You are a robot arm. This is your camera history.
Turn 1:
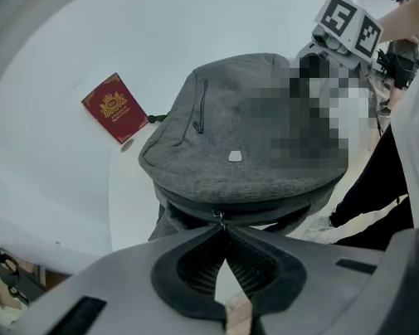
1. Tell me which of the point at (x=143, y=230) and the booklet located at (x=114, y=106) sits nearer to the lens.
The point at (x=143, y=230)
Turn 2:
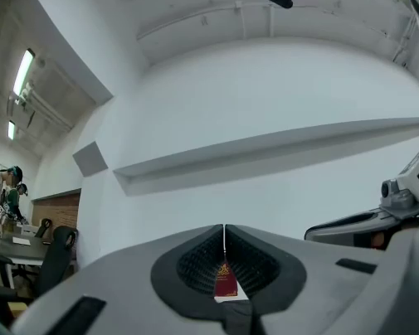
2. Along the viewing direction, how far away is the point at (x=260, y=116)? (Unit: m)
About 0.628 metres
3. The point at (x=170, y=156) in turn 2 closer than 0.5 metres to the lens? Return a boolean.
False
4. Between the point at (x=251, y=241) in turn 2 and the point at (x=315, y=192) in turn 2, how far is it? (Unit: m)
About 0.712 metres
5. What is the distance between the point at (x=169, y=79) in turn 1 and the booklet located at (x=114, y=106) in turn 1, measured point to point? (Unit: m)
About 0.236 metres
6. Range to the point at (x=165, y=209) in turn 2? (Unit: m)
About 0.741 metres
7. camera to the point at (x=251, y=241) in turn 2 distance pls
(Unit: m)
About 0.073 metres
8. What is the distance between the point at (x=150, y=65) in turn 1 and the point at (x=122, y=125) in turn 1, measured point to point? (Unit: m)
About 0.250 metres
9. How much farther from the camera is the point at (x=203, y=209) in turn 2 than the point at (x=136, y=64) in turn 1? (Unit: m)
0.326 metres
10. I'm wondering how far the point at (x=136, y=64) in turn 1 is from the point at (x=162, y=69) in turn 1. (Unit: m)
About 0.101 metres
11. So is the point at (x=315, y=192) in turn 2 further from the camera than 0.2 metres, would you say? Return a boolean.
True
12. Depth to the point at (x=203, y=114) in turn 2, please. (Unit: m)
About 0.749 metres
